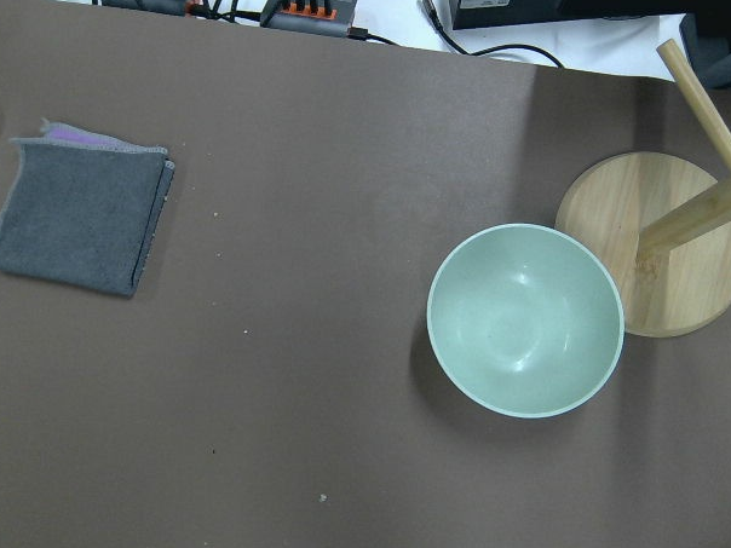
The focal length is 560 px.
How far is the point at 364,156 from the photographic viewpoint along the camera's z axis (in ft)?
1.548

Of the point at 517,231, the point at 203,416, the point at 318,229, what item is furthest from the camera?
the point at 318,229

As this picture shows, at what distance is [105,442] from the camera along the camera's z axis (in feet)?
1.406

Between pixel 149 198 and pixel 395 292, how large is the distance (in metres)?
0.214

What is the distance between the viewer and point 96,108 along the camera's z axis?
48.9cm

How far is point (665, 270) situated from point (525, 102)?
17.9cm

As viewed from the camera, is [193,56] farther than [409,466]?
Yes

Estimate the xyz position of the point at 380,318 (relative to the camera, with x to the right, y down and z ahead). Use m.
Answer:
(0.012, 0.035, 0.442)

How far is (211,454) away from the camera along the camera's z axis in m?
0.424

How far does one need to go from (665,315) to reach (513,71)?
238mm

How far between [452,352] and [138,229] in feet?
0.873

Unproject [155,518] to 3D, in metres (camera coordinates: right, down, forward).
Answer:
(-0.155, 0.181, 0.416)

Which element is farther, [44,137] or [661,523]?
[44,137]

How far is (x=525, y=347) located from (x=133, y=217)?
0.327 metres

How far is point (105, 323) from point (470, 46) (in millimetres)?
454

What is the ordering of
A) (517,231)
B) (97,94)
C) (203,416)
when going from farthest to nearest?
(97,94)
(203,416)
(517,231)

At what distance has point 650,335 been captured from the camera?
16.78 inches

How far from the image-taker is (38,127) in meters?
0.486

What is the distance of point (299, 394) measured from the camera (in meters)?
0.432

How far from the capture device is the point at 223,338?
443mm

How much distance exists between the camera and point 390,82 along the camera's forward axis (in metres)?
0.486

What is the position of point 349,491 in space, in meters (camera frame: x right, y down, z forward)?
(-0.012, 0.161, 0.416)

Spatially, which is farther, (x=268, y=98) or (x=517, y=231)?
(x=268, y=98)
